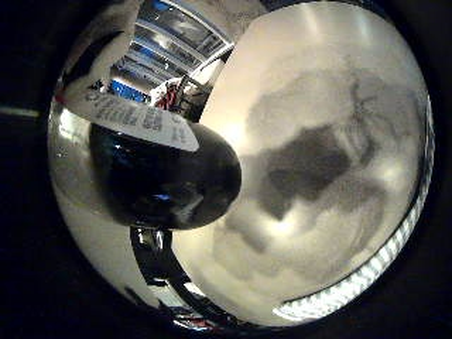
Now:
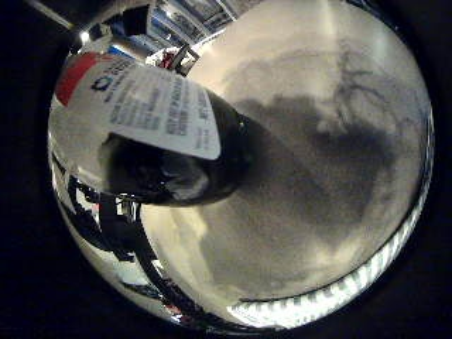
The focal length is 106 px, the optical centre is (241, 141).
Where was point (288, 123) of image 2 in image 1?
[309, 151]
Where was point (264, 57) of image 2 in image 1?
[274, 86]
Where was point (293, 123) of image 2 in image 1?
[313, 151]
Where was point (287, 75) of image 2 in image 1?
[299, 105]
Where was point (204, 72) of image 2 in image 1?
[216, 104]
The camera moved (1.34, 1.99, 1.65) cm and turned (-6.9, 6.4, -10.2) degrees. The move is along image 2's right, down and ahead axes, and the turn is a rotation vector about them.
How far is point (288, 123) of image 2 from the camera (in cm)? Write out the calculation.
Same point in image 1: (309, 151)
Lens distortion: too large to triangulate
Depth by eye ≈ 6.8 cm
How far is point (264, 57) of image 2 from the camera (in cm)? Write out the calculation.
Same point in image 1: (274, 86)
Lens distortion: too large to triangulate
Depth by eye ≈ 9.6 cm
